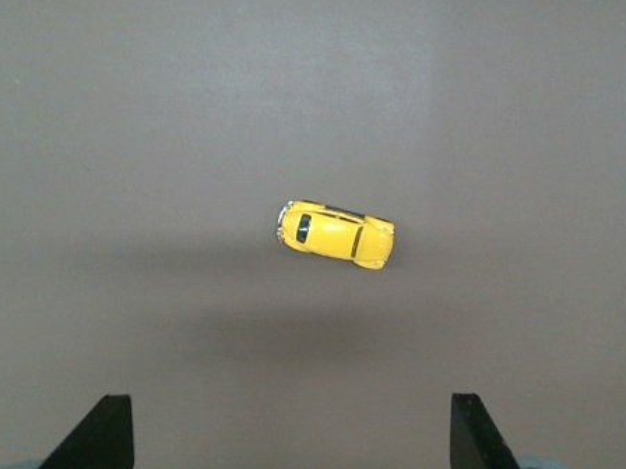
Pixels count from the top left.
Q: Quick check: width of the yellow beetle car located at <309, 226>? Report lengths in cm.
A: About 4.3 cm.
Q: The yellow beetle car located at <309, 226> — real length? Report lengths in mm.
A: About 108 mm.
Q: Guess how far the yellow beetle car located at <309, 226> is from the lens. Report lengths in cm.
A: About 48.5 cm.
